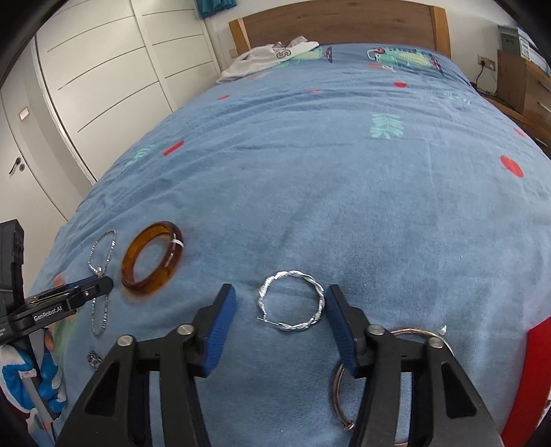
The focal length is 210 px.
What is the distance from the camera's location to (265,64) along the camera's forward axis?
2.843ft

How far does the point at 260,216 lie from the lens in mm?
163

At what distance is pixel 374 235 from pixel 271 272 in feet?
0.235

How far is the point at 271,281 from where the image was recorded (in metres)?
0.128

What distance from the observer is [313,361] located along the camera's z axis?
0.093 metres

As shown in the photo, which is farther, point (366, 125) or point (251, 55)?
point (251, 55)

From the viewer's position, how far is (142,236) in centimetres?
18.2

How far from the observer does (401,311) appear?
97 mm

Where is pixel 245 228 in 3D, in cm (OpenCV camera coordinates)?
(-2.7, -0.5, 15.9)

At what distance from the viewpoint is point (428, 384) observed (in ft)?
0.144

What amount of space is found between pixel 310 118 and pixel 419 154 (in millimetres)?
166

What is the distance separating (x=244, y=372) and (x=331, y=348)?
0.159 ft

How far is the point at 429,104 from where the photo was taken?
282mm

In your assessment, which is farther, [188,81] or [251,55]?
[188,81]

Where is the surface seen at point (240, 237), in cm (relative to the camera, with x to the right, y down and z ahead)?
(-2.9, 0.2, 15.5)

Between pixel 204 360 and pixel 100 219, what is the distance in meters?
0.337

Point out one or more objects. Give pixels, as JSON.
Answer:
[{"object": "amber bangle", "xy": [151, 254]}, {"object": "necklace", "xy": [100, 261]}, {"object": "twisted silver hoop", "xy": [292, 299]}, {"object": "wooden headboard", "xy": [344, 24]}, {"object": "thin rose-gold bangle", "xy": [340, 374]}]

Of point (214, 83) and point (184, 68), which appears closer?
point (184, 68)
